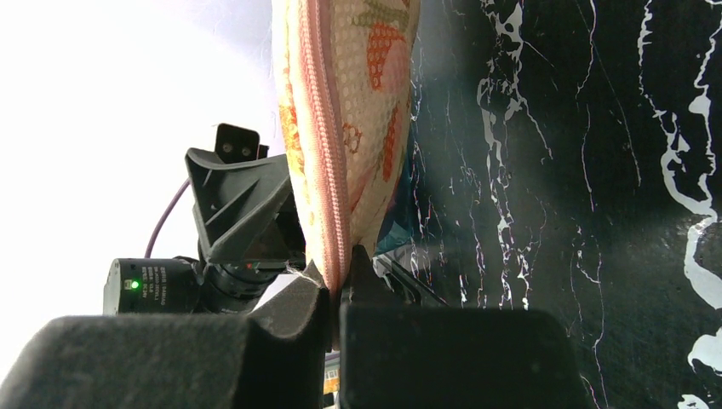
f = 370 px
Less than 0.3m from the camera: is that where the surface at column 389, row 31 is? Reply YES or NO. YES.
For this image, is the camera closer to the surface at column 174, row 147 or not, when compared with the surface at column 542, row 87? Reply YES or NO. NO.
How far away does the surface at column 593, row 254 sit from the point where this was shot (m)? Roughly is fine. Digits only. 0.19
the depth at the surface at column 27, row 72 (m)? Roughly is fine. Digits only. 0.70
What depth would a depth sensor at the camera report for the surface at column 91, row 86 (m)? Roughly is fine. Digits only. 0.72
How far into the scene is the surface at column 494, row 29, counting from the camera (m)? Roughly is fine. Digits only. 0.25
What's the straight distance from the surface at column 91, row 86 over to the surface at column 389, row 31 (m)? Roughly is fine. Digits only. 0.84
